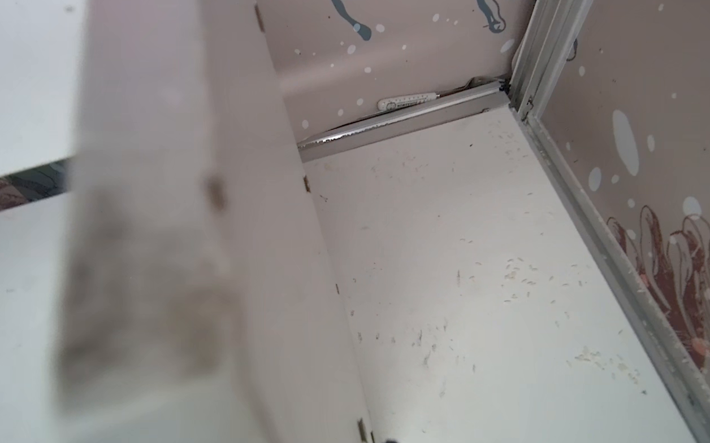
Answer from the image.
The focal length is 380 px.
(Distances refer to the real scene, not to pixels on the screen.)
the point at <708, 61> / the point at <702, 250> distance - 15.4 cm
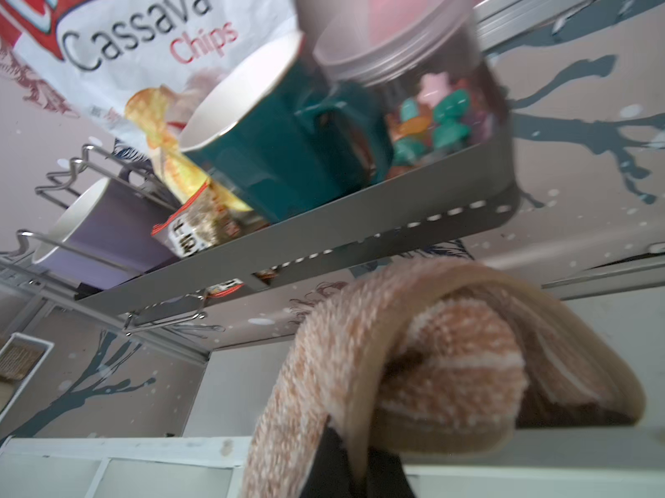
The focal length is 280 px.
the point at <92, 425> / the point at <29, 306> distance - 24.9 cm
